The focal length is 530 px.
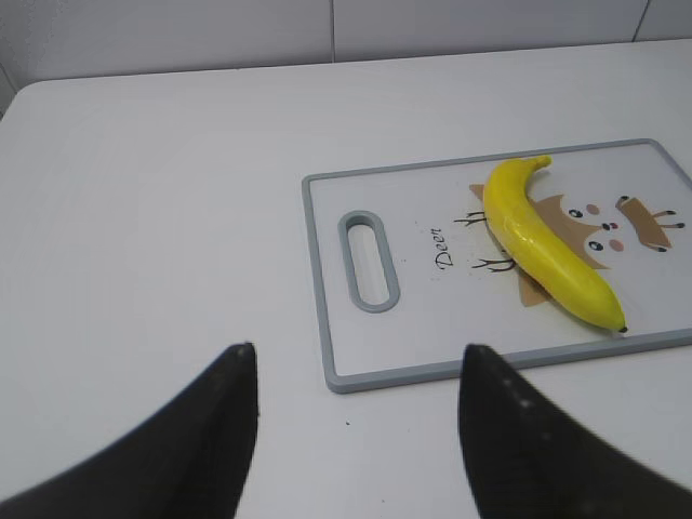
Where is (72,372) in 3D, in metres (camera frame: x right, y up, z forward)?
(-0.202, -0.095, 0.391)

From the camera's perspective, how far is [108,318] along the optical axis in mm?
422

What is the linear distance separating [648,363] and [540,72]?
39.3 cm

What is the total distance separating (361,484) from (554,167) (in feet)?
1.164

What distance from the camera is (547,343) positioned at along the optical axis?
397 millimetres

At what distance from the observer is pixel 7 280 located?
44.9cm

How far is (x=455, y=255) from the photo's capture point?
0.453 meters

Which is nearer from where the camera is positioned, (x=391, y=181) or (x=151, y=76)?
(x=391, y=181)

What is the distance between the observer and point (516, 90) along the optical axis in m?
0.628

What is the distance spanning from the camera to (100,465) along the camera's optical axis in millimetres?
72

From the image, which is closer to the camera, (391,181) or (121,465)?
(121,465)

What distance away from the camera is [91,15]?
61.6 centimetres

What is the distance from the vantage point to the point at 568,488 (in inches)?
2.65

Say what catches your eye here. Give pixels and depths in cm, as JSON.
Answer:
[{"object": "banana", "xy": [545, 244], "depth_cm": 41.5}]

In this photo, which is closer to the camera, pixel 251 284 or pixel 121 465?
pixel 121 465

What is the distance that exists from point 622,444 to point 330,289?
0.231 m

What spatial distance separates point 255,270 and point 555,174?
0.991 ft

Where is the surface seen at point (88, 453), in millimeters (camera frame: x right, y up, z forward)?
(-172, -138, 352)
